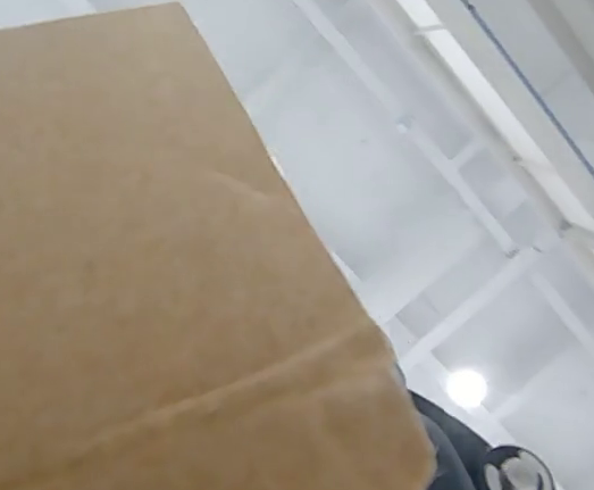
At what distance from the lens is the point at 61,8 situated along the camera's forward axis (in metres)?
5.088

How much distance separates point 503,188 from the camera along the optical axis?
17.845 feet

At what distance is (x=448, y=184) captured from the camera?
18.058 feet

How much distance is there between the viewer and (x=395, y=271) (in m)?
5.754

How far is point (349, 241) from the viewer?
573.6 cm

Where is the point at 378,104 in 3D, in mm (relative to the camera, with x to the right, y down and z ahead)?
(797, -1369, 5280)

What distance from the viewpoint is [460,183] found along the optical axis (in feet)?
17.752

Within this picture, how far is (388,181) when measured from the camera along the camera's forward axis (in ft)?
18.141

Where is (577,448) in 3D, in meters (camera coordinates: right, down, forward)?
(2.860, 2.070, 5.757)

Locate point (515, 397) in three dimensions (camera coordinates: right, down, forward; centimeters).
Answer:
(222.6, 155.1, 576.0)

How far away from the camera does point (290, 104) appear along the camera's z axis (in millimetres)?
5304

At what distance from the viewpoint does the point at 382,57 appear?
201.04 inches
